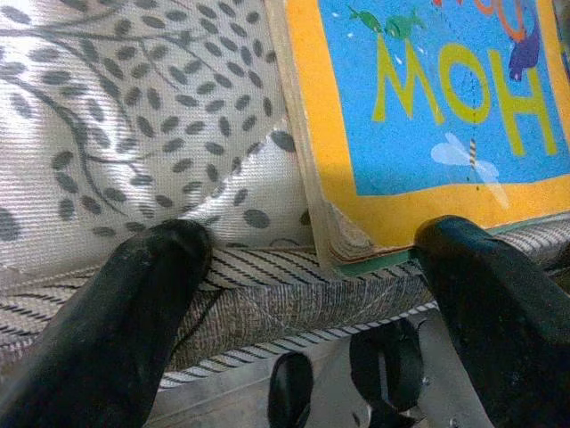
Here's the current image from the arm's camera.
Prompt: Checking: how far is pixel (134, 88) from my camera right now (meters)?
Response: 0.093 meters

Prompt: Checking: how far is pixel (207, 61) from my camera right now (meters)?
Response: 0.100 meters

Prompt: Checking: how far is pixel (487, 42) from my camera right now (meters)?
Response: 0.141 meters

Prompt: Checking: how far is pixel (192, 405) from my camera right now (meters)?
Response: 0.558 meters

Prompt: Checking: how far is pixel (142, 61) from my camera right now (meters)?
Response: 0.094 meters

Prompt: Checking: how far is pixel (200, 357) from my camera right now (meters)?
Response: 0.100 meters

